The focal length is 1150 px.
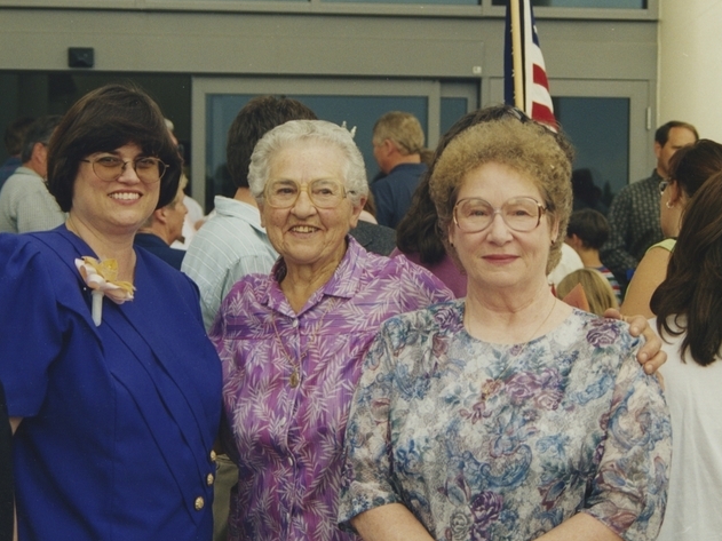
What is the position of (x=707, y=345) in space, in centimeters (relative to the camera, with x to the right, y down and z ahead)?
(91, 20, 302)

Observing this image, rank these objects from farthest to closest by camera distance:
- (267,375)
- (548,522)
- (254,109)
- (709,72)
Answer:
(709,72)
(254,109)
(267,375)
(548,522)

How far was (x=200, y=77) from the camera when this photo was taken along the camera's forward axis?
903cm

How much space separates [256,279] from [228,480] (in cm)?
61

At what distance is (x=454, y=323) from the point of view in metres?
2.90

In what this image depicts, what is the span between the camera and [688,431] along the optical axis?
2.99m

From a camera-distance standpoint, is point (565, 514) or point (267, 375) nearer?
point (565, 514)

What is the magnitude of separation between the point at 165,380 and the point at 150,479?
256mm

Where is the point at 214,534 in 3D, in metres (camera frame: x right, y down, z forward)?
(-0.45, 0.81, 3.53)

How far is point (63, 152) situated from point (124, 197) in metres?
0.20

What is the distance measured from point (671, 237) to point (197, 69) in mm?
5446

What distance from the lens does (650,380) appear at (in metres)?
2.69

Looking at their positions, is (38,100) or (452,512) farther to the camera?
(38,100)

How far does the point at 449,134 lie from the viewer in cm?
320

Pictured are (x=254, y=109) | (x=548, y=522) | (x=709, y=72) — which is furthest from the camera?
(x=709, y=72)

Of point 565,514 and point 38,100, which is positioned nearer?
point 565,514

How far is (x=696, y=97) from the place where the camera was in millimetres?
8898

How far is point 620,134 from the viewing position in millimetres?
9406

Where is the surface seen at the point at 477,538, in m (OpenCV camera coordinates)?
(0.27, 0.62, 2.67)

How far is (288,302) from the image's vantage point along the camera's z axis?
325 centimetres

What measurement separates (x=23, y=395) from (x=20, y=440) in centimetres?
17

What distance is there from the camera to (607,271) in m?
7.22

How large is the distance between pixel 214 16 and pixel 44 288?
652 centimetres
